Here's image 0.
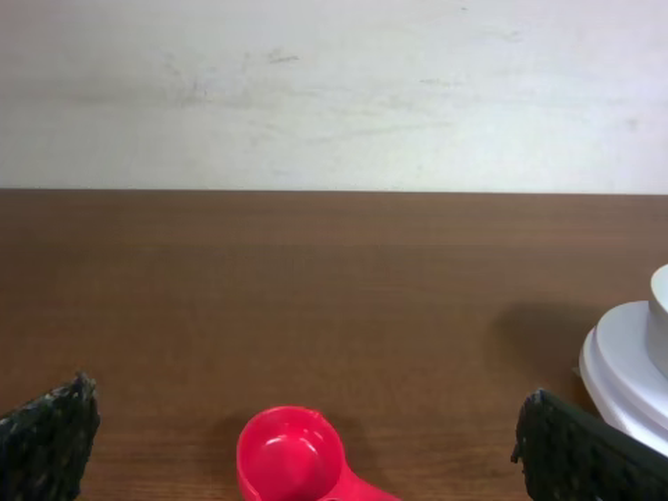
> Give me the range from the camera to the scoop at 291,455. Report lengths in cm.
26.3 cm.
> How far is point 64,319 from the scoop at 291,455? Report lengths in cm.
24.2 cm.
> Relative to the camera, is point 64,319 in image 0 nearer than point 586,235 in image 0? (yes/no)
Yes.
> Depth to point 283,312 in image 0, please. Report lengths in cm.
39.6 cm.
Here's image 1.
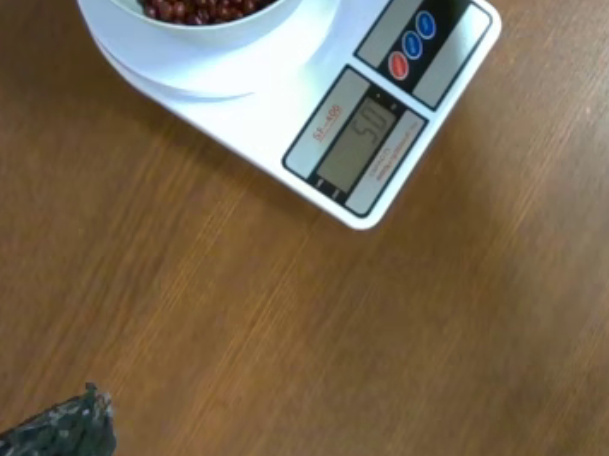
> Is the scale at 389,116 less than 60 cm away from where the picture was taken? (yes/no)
Yes.
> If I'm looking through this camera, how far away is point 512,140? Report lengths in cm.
31.9 cm.
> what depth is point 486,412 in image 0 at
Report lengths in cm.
30.9 cm.
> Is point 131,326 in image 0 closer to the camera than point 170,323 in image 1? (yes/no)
No.
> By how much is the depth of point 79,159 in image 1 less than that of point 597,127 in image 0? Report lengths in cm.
26.1 cm.
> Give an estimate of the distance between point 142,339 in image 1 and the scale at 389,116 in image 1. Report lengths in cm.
18.5 cm.
